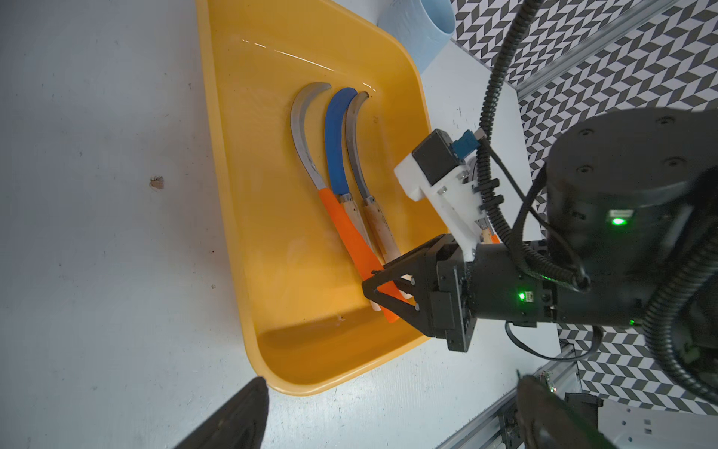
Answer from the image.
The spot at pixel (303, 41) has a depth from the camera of 28.6 cm.
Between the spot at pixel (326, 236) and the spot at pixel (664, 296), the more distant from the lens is the spot at pixel (326, 236).
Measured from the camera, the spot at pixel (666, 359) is 13.4 cm away.
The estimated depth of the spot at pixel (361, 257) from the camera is 27.0 cm.
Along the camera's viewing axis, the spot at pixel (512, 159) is 66.8 cm out.
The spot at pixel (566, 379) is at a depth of 60.6 cm.
